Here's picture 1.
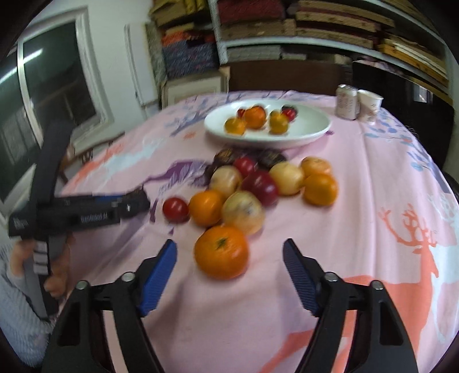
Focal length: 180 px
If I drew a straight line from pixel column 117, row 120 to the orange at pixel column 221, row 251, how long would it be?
144.3 cm
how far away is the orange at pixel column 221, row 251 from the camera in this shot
12.3 cm
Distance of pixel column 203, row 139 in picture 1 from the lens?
34.3 cm
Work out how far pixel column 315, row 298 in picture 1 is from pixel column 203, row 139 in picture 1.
33.7 cm
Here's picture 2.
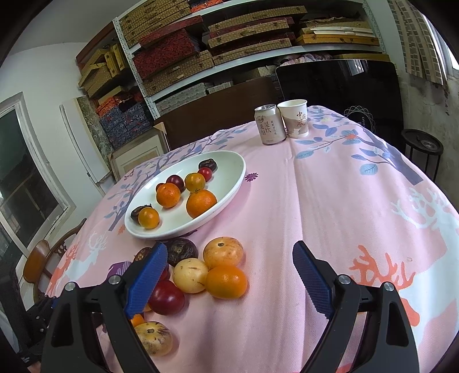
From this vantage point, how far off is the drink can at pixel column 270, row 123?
37.2 cm
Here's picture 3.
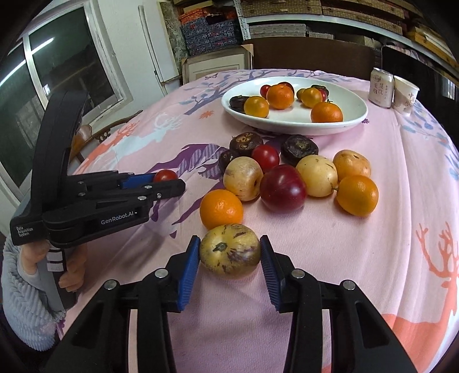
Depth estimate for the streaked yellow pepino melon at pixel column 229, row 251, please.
10.1 cm
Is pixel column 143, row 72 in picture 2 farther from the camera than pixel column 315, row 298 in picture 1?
yep
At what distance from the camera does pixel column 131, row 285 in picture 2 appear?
6.5 cm
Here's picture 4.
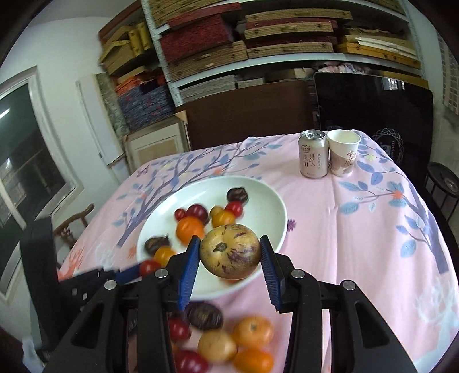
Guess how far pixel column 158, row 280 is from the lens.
6.8 cm
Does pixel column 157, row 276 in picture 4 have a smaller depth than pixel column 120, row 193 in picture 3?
yep
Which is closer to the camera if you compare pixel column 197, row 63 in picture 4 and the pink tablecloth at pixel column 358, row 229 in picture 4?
the pink tablecloth at pixel column 358, row 229 in picture 4
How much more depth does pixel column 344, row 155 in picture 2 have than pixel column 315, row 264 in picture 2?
17.0 cm
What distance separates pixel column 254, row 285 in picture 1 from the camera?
13.2 cm
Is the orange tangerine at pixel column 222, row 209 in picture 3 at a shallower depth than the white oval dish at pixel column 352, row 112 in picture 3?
yep
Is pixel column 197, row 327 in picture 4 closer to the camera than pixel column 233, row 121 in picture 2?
yep
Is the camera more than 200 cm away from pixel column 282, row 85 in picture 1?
nope
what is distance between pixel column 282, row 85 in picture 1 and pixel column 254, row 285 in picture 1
122.7 cm
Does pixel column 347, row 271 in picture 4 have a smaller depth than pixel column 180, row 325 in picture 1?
nope
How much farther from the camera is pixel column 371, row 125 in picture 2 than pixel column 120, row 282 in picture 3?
71.8 cm
